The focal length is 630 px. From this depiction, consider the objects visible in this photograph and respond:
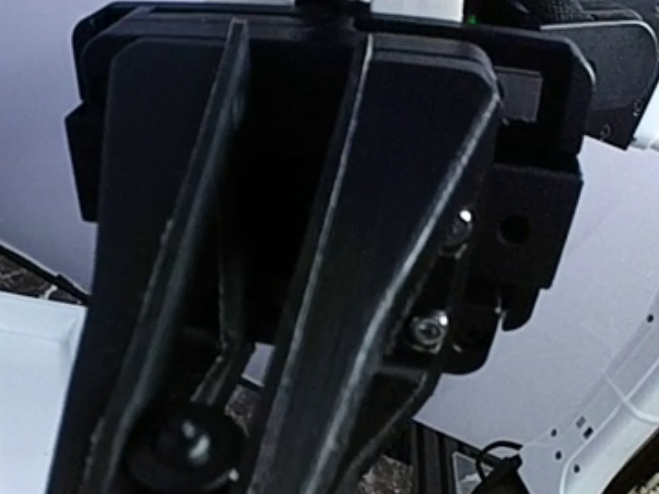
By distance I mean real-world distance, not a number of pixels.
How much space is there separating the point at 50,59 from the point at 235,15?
21.43 inches

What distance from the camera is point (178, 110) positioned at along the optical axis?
0.08 m

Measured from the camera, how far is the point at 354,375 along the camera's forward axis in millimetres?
66

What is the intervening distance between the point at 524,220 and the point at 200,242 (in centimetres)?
7.2

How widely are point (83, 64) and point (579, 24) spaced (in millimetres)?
144

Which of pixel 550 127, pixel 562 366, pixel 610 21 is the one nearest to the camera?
pixel 550 127

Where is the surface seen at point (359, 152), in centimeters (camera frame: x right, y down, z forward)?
(0.4, -1.2, 7.9)

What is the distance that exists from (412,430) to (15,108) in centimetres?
55.6

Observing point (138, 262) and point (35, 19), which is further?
point (35, 19)

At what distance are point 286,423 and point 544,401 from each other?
700mm

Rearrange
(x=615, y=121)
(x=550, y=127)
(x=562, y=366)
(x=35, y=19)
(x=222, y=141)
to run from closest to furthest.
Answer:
(x=222, y=141) < (x=550, y=127) < (x=615, y=121) < (x=35, y=19) < (x=562, y=366)

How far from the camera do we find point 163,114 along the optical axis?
8.3 centimetres

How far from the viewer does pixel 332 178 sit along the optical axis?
0.08 metres

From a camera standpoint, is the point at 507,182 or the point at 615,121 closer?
the point at 507,182

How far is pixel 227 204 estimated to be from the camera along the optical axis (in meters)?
0.08

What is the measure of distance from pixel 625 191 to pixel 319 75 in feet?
1.92

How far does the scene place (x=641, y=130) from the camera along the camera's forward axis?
220 millimetres

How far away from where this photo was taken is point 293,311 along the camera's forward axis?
0.222 ft

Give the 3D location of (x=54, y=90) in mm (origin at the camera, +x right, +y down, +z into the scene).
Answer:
(-275, -159, 577)

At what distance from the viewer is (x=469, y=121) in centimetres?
8.2

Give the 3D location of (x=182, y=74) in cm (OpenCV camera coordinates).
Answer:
(-2.1, -2.5, 8.7)

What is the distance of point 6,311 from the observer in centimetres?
47.2
